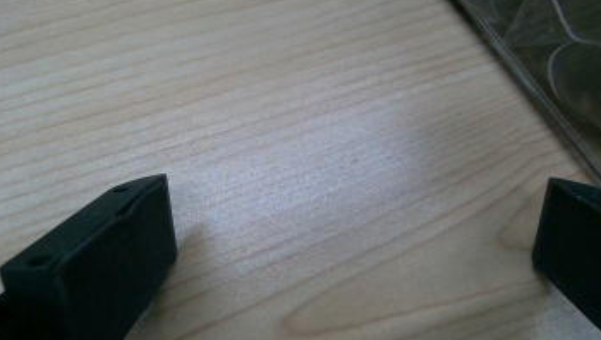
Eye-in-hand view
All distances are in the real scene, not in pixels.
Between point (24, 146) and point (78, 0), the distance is 8 cm.
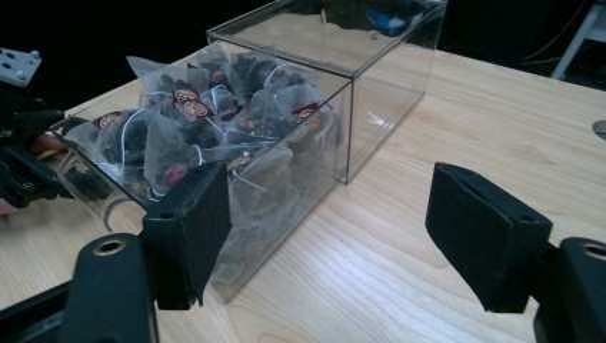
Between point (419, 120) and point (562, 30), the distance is 173 cm.
